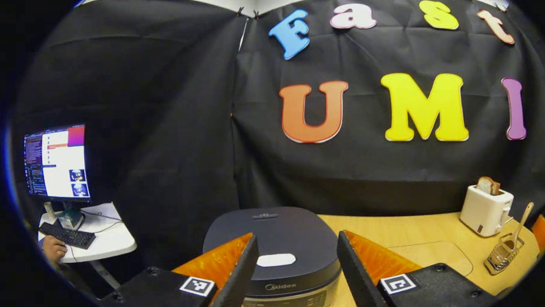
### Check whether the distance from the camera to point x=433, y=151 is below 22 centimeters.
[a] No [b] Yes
a

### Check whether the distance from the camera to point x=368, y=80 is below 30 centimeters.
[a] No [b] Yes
a

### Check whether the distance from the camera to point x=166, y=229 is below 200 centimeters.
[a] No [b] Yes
b

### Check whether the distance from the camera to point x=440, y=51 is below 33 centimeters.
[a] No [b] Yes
a

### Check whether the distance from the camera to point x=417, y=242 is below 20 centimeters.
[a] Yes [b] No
b

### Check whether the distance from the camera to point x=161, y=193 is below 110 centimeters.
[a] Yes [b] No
a

